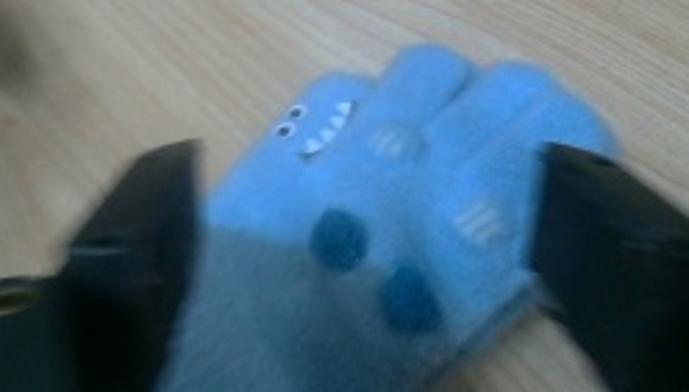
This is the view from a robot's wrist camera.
Please report the distance between the lens and the spot at pixel <418, 87>.
A: 35 mm
B: 17 mm
C: 74 mm
D: 157 mm
D: 157 mm
between the spot at pixel <20, 315> and the spot at pixel <526, 287> which is further from camera
A: the spot at pixel <526, 287>
B: the spot at pixel <20, 315>
A: the spot at pixel <526, 287>
Which one is more in the foreground, the spot at pixel <51, 212> or the spot at pixel <190, 223>?
A: the spot at pixel <190, 223>
B: the spot at pixel <51, 212>
A: the spot at pixel <190, 223>
How far away from the viewer does the spot at pixel <68, 126> sit?
A: 57 mm
B: 186 mm
C: 125 mm
D: 84 mm
B: 186 mm
